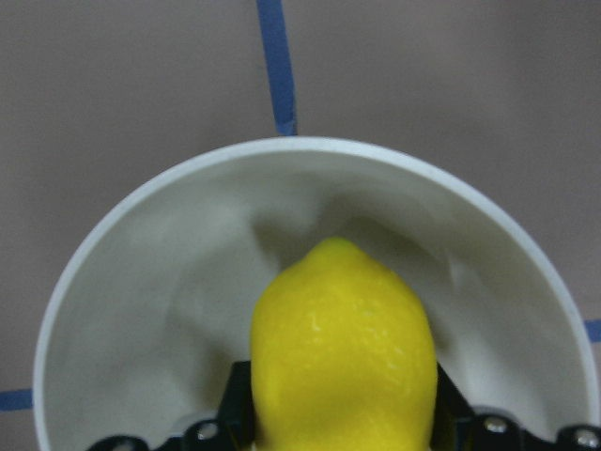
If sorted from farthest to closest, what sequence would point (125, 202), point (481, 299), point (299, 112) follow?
point (299, 112), point (481, 299), point (125, 202)

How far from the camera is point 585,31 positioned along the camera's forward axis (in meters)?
0.162

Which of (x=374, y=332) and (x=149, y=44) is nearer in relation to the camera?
(x=374, y=332)

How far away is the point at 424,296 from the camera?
6.91 inches

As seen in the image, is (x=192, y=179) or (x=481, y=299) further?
(x=481, y=299)

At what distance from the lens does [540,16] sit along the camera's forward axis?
0.532 ft

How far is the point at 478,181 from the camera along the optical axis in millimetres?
172

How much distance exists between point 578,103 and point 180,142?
0.156 m

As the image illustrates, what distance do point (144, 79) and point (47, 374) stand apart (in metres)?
0.116

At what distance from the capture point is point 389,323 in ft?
0.407

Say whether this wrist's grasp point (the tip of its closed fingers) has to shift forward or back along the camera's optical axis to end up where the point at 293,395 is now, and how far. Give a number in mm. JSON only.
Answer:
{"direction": "back", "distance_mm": 39}

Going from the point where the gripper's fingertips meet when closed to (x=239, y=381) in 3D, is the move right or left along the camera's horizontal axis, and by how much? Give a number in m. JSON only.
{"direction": "left", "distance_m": 0.032}

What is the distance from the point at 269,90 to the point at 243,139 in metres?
0.022

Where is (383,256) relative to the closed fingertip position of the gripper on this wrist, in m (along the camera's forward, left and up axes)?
(0.015, -0.021, 0.045)

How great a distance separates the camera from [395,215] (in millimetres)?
161

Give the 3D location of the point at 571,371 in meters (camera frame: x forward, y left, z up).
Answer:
(0.112, -0.069, -0.038)

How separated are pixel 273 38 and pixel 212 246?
3.35 inches

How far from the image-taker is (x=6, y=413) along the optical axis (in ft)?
0.672

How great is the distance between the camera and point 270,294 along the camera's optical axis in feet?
0.450

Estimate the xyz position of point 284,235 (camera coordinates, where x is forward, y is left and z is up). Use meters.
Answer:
(0.176, 0.007, -0.004)

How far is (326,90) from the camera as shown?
0.172 m

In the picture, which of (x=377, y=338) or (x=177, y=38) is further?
(x=177, y=38)

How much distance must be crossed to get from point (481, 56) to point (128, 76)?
140mm

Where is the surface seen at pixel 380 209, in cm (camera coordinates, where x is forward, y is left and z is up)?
(16.3, -2.9, 0.6)

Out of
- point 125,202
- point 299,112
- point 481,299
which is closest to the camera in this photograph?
point 125,202

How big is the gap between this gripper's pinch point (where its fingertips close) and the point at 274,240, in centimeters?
5.9
